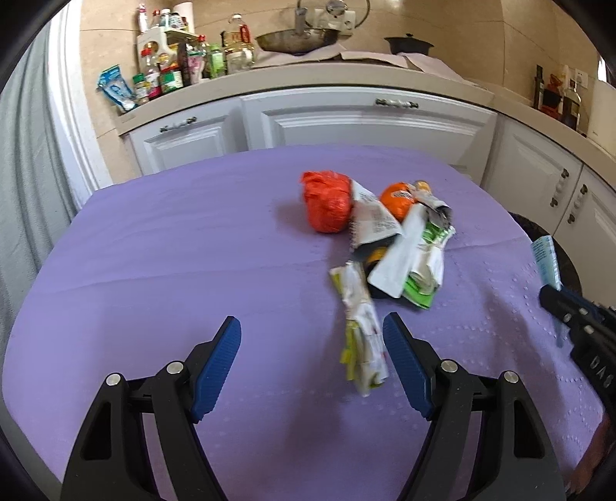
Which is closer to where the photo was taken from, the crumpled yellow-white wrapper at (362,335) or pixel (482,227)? The crumpled yellow-white wrapper at (362,335), it seems.
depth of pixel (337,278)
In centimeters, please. Close to 17.2 centimeters.
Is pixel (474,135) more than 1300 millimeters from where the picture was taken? no
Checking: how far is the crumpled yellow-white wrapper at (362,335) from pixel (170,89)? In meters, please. 0.761 meters
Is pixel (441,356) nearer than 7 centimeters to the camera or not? no
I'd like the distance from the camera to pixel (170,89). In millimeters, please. Depth: 454 millimeters.
